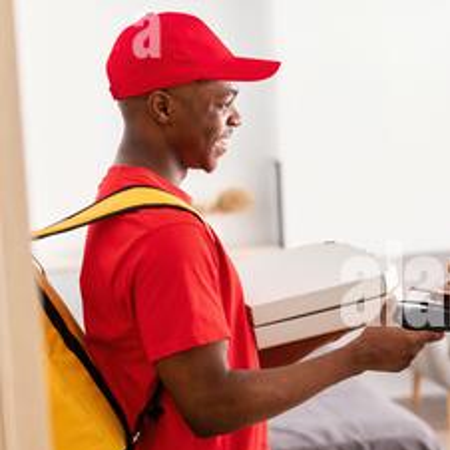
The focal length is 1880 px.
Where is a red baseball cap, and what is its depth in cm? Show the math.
Location: (176, 56)
Edge pixels: (110, 56), (279, 64)
Span in pixels = sqrt((279 - 110)^2 + (64 - 56)^2) = 169 px
Actual span ≈ 25.6 cm
Distance = focal length * actual span / span in pixels = 1880 * 25.6 / 169 = 284.8 cm
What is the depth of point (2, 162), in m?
1.94
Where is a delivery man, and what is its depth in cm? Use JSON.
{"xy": [192, 335], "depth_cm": 273.3}
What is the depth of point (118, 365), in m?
2.87
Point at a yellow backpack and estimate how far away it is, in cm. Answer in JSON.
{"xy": [84, 387], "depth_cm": 278.9}
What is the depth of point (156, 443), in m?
2.91
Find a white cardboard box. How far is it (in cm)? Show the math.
Location: (311, 291)
Edge pixels: (245, 297), (393, 283)
Span in pixels = sqrt((393 - 245)^2 + (297 - 283)^2) = 149 px
Actual span ≈ 24.9 cm
Distance = focal length * actual span / span in pixels = 1880 * 24.9 / 149 = 314.2 cm
